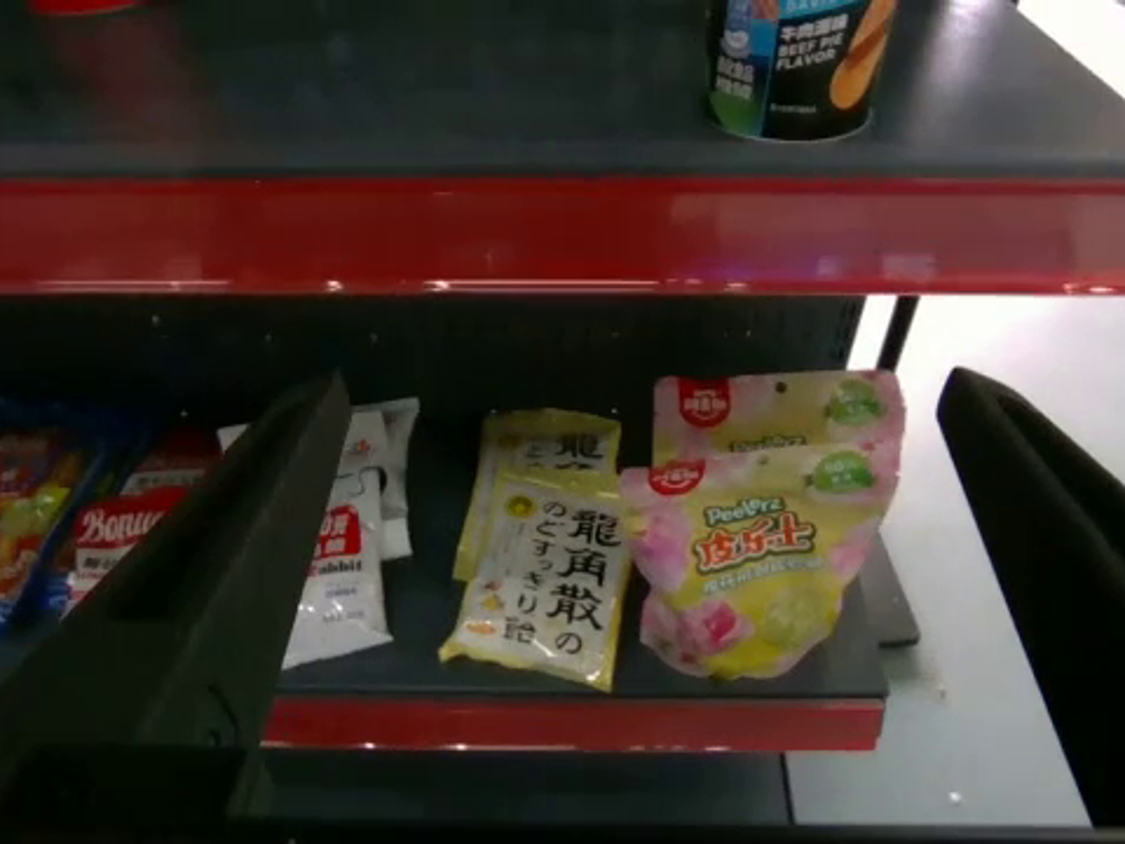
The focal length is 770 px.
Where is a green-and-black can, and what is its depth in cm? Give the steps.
Position in the image: (802, 59)
Opposite edges: (708, 70), (877, 70)
Span in the image = 877 - 708 = 169 px
True span ~ 5.7 cm
Distance = focal length * true span / span in the image = 770 * 5.7 / 169 = 26.0 cm
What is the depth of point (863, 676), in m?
0.59
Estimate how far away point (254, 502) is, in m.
0.09
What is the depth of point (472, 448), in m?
0.74
